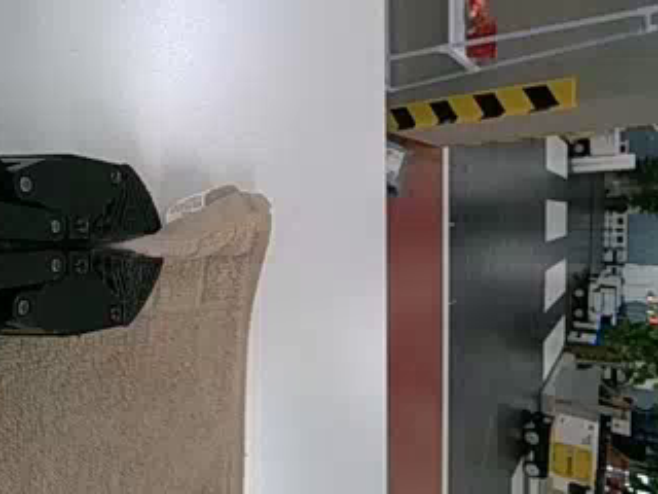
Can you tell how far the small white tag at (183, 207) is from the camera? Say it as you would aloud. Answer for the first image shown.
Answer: twenty-four centimetres
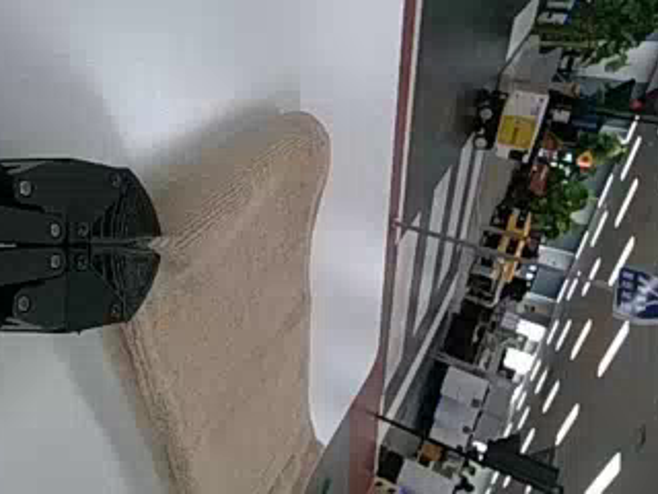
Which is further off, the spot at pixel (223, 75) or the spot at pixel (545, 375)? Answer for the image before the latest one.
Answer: the spot at pixel (545, 375)
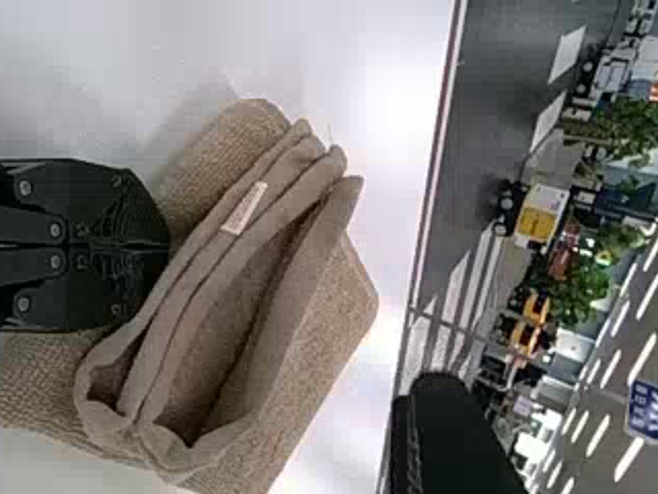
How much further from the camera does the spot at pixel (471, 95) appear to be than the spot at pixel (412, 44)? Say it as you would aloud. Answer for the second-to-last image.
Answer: one hundred ninety-six centimetres
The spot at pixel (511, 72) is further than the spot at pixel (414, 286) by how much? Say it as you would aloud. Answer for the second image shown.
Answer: one hundred thirty centimetres
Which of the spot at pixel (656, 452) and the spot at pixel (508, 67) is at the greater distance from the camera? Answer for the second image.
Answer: the spot at pixel (508, 67)
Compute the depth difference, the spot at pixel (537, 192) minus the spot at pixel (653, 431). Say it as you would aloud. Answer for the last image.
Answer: two hundred seventy-one centimetres
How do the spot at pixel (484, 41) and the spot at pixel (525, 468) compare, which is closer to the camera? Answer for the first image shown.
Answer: the spot at pixel (484, 41)
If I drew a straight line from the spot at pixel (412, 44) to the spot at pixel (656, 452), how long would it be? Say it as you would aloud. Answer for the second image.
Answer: four hundred fifty-five centimetres
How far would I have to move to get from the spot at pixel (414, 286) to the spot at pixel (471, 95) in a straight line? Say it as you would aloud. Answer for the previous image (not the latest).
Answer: two hundred fifteen centimetres
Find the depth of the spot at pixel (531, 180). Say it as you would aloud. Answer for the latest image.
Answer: five hundred ninety-eight centimetres
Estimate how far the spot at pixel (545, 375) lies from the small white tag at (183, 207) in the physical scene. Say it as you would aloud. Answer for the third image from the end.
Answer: six hundred ninety-six centimetres
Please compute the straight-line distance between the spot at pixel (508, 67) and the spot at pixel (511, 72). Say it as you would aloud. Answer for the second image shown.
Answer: nine centimetres
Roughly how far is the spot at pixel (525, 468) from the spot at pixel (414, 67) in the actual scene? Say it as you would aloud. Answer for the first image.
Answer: four hundred eighty-eight centimetres
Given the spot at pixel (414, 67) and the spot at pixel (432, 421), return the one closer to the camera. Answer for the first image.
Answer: the spot at pixel (414, 67)
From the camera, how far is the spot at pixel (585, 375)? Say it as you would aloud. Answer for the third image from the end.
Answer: seven hundred eighty-five centimetres
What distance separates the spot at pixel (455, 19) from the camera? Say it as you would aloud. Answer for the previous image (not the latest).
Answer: three hundred fifty-five centimetres
